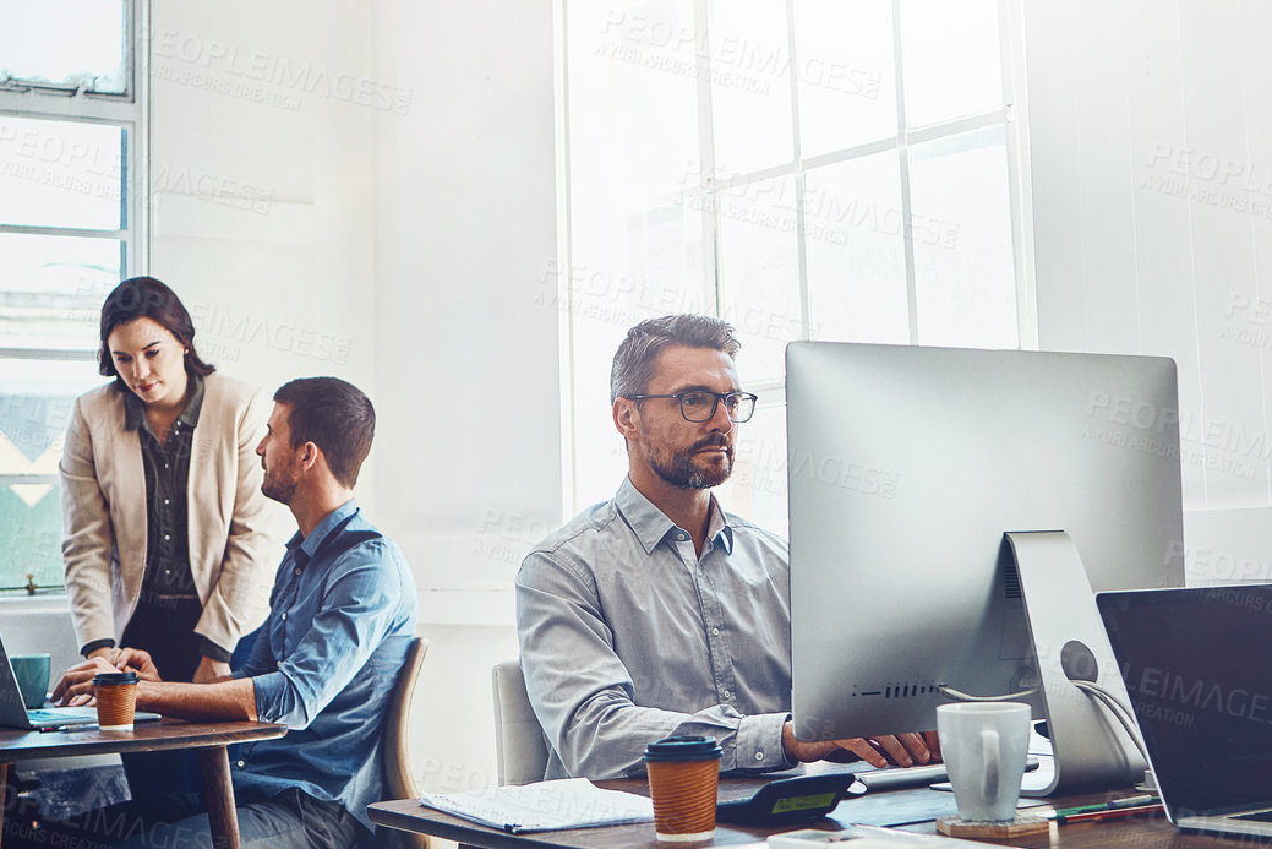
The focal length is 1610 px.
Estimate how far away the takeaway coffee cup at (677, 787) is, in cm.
158.3
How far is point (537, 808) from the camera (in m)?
1.765
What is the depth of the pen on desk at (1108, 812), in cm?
175.3
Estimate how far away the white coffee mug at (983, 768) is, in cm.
164.7
